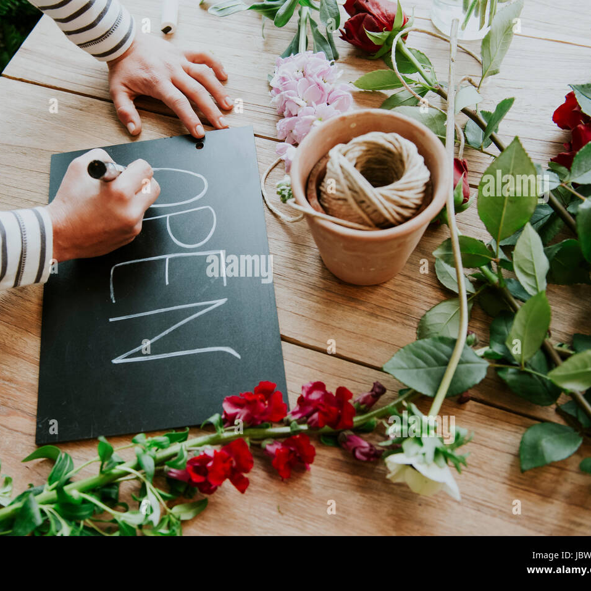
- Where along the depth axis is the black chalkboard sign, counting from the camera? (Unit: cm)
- 66.7 centimetres
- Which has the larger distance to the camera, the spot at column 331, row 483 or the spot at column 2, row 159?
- The spot at column 2, row 159
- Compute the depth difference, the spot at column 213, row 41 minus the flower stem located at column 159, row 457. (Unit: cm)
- 27.4 centimetres
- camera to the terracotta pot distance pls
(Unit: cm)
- 54.4 centimetres
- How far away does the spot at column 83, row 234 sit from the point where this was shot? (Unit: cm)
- 67.9 centimetres
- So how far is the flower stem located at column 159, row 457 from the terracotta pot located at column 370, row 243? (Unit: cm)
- 28.7 centimetres
